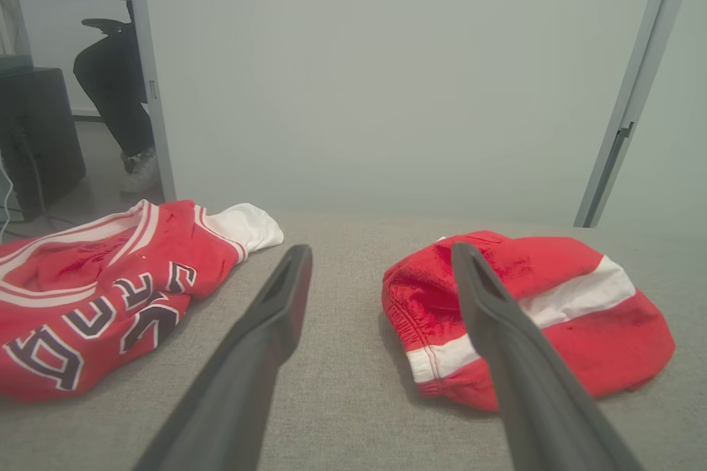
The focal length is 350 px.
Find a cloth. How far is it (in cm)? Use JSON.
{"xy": [108, 63], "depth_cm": 129.3}
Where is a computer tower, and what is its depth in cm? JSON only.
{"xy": [22, 102], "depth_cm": 109.6}
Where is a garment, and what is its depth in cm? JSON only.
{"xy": [54, 307], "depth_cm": 27.0}
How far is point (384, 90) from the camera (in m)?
0.707
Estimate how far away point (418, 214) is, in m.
0.826
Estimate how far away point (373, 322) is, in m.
0.293
